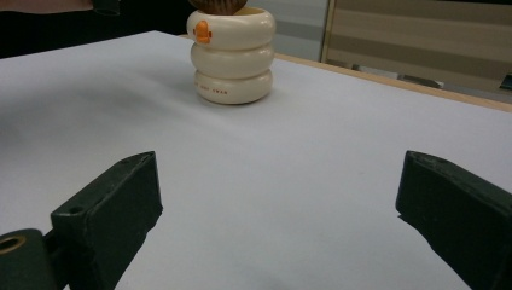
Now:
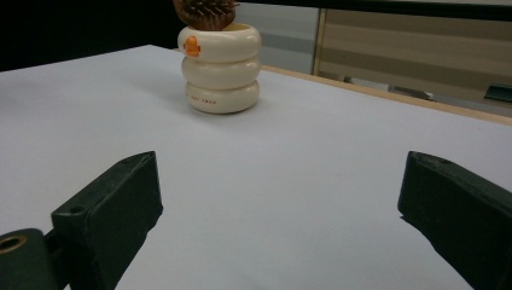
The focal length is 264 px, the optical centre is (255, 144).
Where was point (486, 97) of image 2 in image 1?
[502, 87]
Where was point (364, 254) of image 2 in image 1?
[393, 261]
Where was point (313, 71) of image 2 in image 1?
[321, 59]
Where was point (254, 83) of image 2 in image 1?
[267, 72]
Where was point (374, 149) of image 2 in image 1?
[396, 144]
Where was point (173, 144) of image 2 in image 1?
[183, 137]
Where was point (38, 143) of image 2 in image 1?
[42, 134]
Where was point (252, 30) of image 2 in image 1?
[267, 15]
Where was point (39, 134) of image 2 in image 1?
[43, 125]
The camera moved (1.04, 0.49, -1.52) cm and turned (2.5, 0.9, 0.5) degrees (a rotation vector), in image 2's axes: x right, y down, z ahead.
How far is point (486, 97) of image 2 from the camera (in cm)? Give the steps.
In image 1: (502, 87)
Lens distortion: small
With the camera's turn undone = (502, 87) rotated by (-2.5, -0.9, -0.5) degrees = (492, 98)
Parallax in x = 492 - 486 = 6 px, too small to triangulate
Depth ≈ 115.2 cm
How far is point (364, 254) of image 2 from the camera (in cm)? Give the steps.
In image 1: (393, 261)
Lens distortion: small
With the camera's turn undone = (393, 261) rotated by (-2.5, -0.9, -0.5) degrees = (392, 273)
Parallax in x = 392 - 364 = 28 px
Pixels from centre = 392 - 255 = 137 px
Depth = (focal length * move right - pixels from centre * move ahead) / parallax = (264 * 1.04 - 137 * (-1.52)) / 28 = (274.56 - (-208.24)) / 28 = 482.8 / 28 = 17.2 cm
